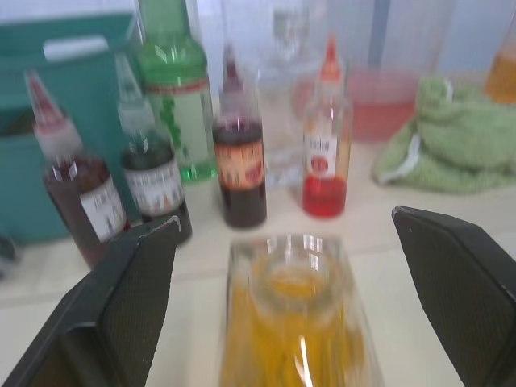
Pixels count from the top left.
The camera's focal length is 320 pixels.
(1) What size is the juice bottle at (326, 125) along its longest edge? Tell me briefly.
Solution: The real-world length of the juice bottle at (326, 125) comes to approximately 13.6 cm.
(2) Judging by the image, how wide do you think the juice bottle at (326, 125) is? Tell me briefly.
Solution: Edge to edge, the juice bottle at (326, 125) spans 3.7 cm.
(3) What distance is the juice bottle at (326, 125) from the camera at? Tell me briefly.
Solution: The juice bottle at (326, 125) appears at a camera distance of 23.9 cm.
